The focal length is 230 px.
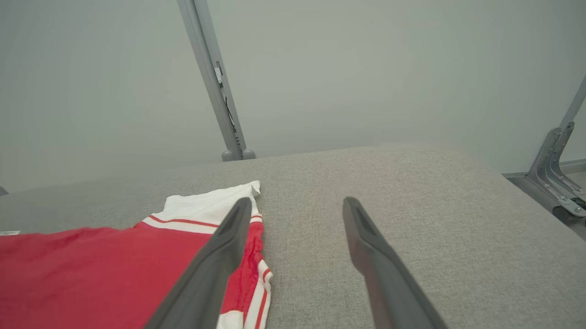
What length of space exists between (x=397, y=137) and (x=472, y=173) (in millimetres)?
403

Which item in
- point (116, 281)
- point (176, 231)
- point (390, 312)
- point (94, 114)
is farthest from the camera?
point (94, 114)

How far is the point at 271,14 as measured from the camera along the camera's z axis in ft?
1.722

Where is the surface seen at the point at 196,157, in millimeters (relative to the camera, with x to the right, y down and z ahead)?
(-328, -87, 770)

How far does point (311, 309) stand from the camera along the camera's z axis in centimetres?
18.4

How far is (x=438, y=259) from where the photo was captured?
20.9cm

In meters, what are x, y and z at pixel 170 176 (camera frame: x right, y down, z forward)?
(-0.219, -0.013, 0.405)

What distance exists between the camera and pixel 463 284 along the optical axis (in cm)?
18.8

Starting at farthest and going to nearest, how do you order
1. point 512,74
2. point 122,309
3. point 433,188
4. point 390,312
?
point 512,74 → point 433,188 → point 122,309 → point 390,312

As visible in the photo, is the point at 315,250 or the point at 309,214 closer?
the point at 315,250

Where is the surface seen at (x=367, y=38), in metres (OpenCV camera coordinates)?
(0.182, -0.354, 0.542)

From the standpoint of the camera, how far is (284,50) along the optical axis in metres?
0.568

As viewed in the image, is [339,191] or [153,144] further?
[153,144]

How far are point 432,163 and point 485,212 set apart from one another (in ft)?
0.369

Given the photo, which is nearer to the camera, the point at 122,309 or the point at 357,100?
the point at 122,309

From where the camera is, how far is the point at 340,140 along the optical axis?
2.324ft

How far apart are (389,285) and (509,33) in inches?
30.12

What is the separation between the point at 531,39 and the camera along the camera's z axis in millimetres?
505

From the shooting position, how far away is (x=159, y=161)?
2.550ft

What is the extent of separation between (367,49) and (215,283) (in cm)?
64.5

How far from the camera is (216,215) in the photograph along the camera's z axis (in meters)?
0.262

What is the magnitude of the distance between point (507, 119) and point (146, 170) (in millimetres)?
1156

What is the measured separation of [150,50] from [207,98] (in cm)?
17.8
